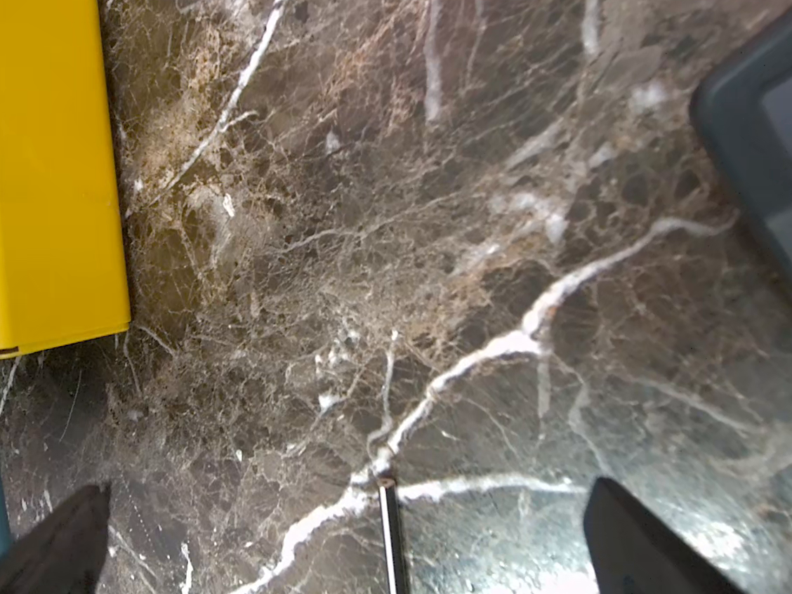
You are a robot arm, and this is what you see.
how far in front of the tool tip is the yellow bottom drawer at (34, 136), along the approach approximately 6.9 in
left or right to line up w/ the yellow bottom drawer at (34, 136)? left
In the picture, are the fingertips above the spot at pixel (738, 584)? yes
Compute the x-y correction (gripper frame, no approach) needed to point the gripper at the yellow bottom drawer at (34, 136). left 6.2 in / up 1.0 in
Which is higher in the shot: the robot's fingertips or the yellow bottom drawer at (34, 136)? the yellow bottom drawer at (34, 136)
